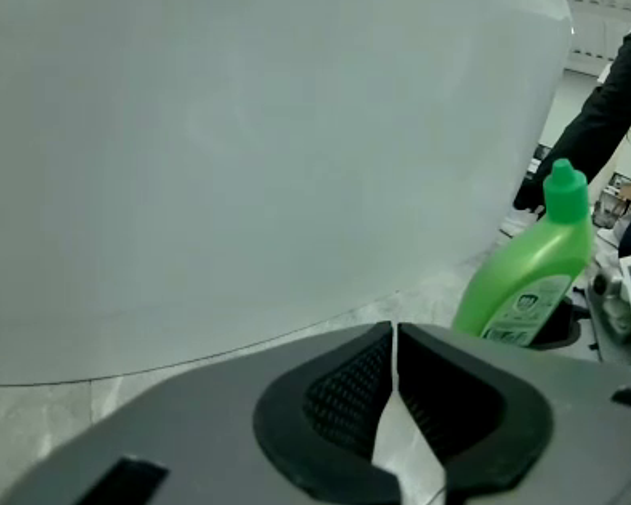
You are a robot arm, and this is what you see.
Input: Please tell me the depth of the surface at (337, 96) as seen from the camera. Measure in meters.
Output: 0.145 meters
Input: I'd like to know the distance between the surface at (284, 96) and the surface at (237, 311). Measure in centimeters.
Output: 18.0 centimeters
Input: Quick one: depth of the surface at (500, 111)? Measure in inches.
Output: 8.9 inches
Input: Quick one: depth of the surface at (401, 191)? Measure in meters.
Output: 0.231 meters
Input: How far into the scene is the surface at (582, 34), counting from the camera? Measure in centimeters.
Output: 129.5 centimeters
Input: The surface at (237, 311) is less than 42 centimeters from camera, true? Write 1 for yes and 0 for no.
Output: 1
